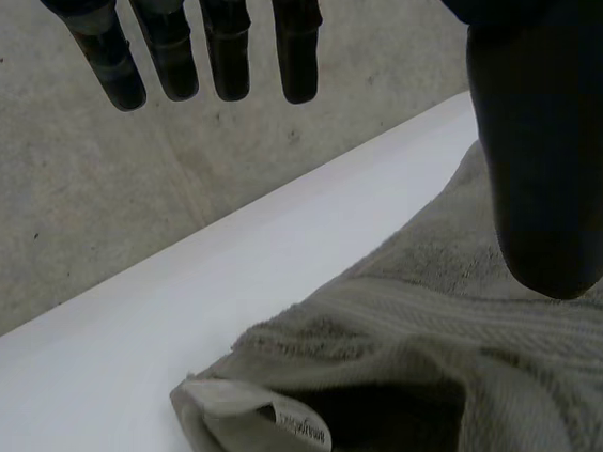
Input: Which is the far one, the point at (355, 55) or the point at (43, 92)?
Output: The point at (355, 55)
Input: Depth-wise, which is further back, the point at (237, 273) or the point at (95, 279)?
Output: The point at (95, 279)
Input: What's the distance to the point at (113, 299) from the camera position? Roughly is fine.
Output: 0.50 m
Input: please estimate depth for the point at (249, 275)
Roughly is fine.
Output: 0.41 m
